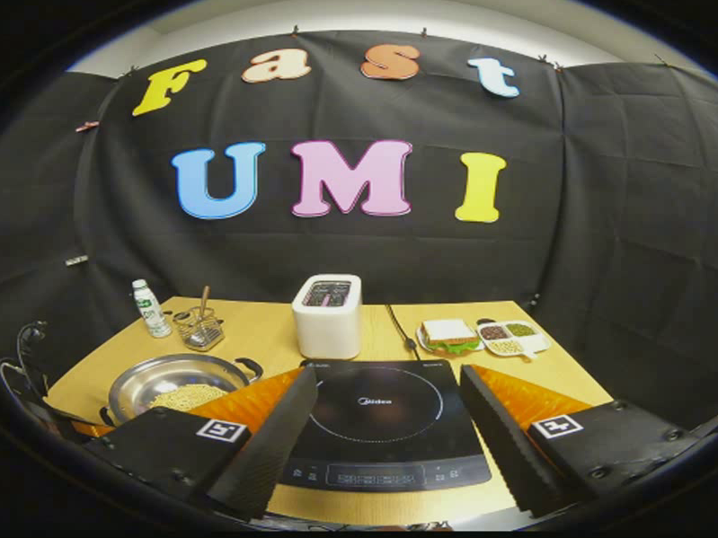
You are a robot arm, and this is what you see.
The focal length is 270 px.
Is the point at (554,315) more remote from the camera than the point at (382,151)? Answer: Yes
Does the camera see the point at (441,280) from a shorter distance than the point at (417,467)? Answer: No
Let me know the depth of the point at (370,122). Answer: 66.7 centimeters
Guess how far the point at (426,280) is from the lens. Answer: 84.0 centimeters
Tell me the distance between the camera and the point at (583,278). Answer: 69.1 centimeters
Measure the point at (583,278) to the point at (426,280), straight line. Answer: 58.0 centimeters
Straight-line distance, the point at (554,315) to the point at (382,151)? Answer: 90.0 centimeters
